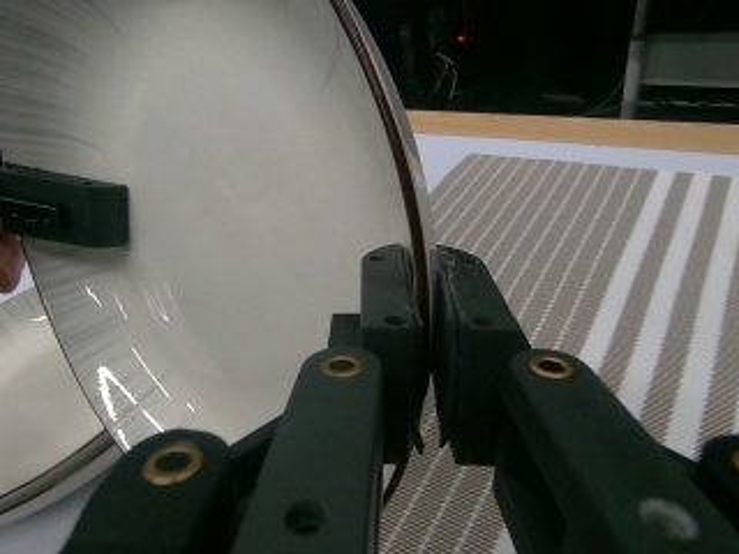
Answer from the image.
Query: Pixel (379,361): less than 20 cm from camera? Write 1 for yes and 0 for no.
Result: 1
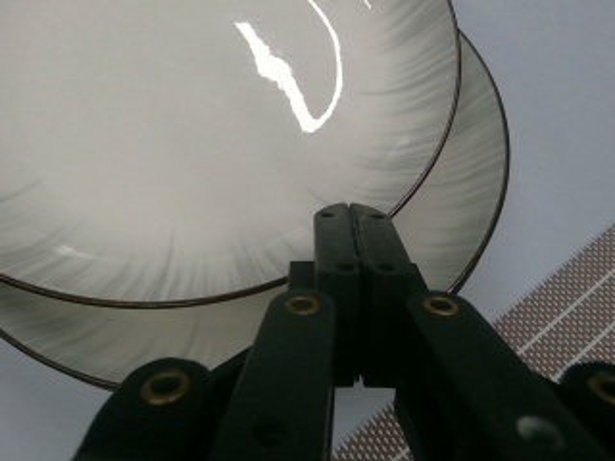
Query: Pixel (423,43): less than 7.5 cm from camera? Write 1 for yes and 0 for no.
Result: 0
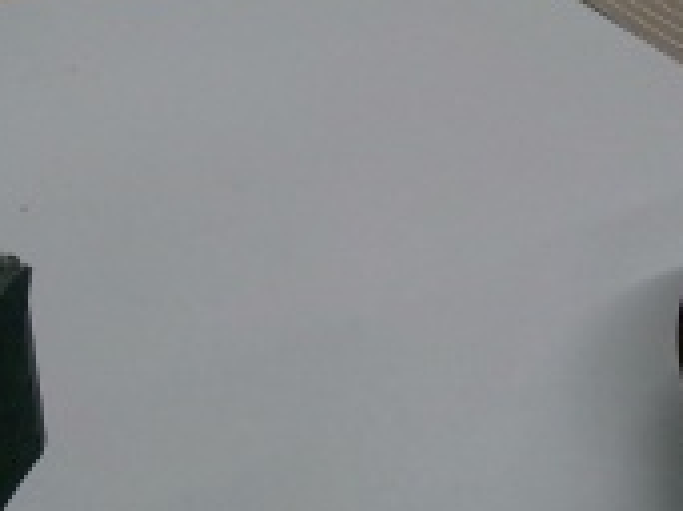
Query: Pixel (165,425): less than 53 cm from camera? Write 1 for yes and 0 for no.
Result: 1
